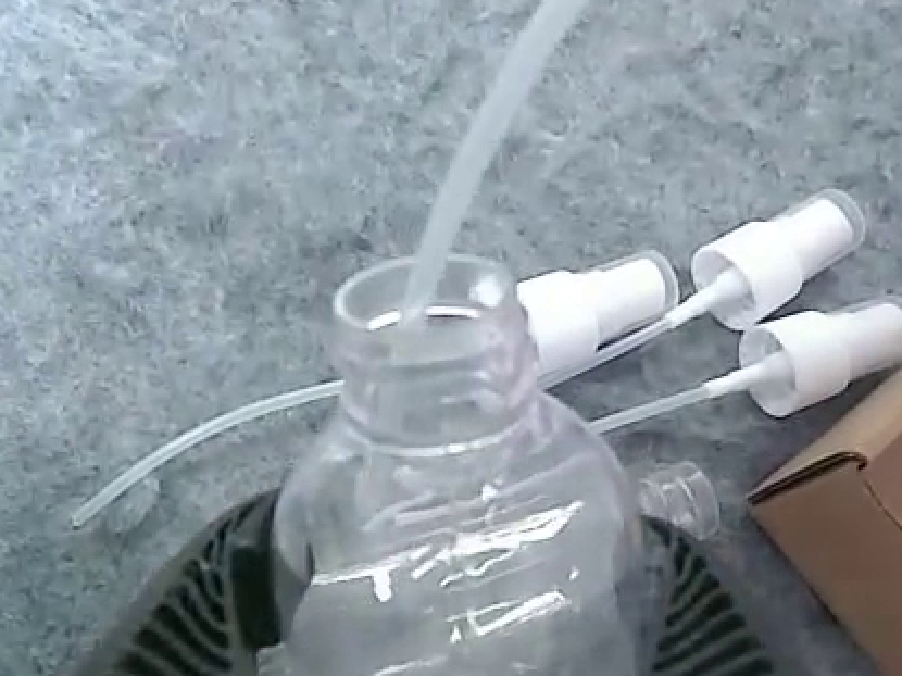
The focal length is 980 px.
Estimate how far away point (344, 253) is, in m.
0.244
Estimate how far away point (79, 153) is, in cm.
24.2
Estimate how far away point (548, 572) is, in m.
0.128
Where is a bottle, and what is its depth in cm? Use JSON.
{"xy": [457, 520], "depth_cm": 12.9}
